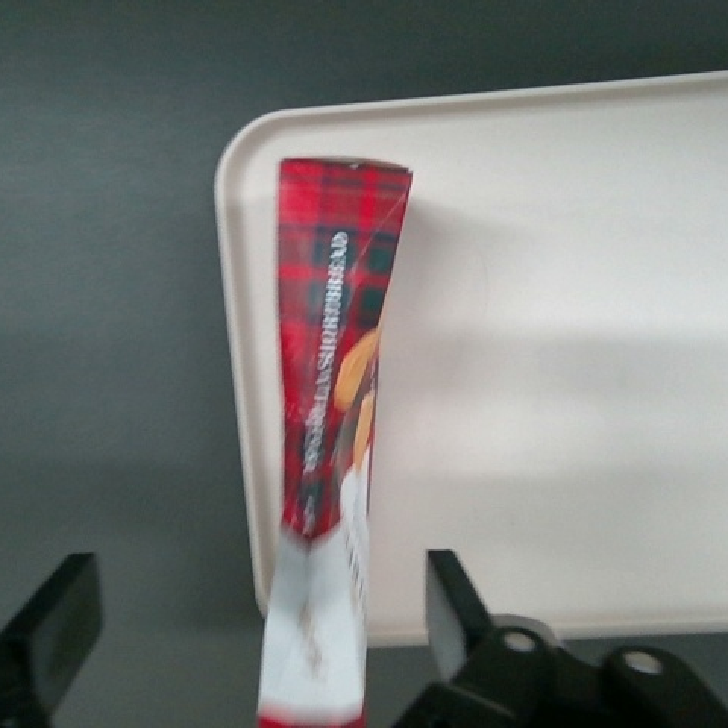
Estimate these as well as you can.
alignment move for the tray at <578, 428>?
right: 15.1 centimeters; up: 0.3 centimeters

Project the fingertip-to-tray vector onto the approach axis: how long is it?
approx. 13.0 centimeters

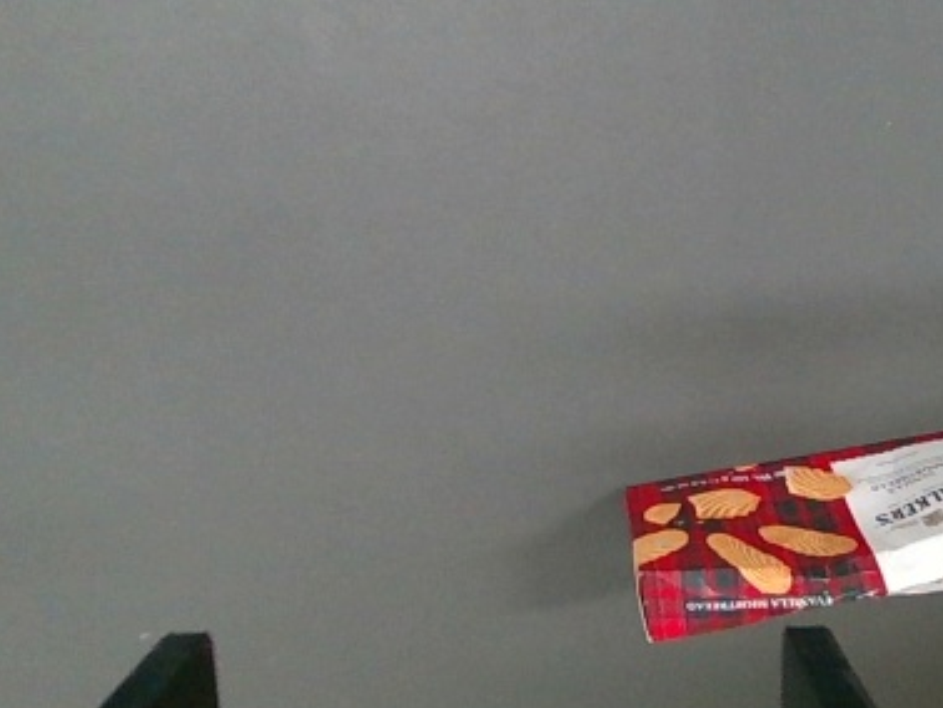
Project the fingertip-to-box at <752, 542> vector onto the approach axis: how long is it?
approx. 33.2 centimeters

